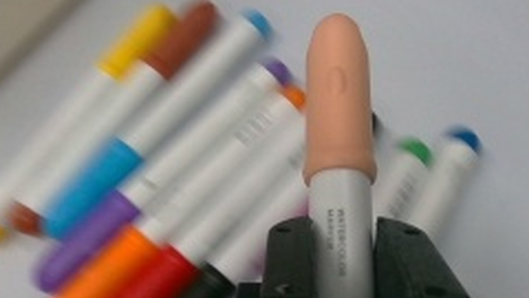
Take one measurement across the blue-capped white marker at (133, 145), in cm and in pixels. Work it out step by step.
True size ~ 13.6 cm
Endpoints: (47, 232), (264, 15)
Size in pixels = sqrt((264 - 47)**2 + (232 - 15)**2) = 307 px
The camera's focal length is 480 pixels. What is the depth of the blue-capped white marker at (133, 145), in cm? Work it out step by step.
Depth = focal length * true size / size in pixels = 480 * 13.6 / 307 = 21.3 cm
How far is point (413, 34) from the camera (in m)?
0.227
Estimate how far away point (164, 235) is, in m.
0.185
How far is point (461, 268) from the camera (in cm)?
18.0
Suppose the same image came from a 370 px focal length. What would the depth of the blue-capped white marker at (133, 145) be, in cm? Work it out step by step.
Depth = focal length * true size / size in pixels = 370 * 13.6 / 307 = 16.4 cm
